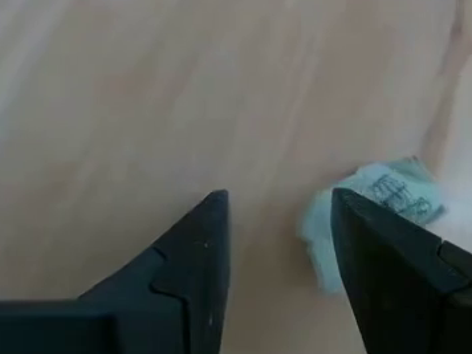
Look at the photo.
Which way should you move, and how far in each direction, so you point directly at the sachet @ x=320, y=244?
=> right by 12 mm and down by 14 mm
